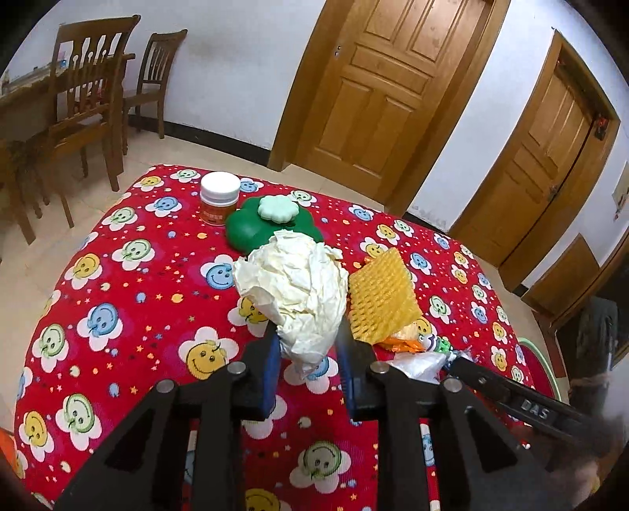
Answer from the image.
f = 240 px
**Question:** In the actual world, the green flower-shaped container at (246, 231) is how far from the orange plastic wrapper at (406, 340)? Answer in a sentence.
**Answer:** Measured in 3D, the distance from the green flower-shaped container at (246, 231) to the orange plastic wrapper at (406, 340) is 165 millimetres.

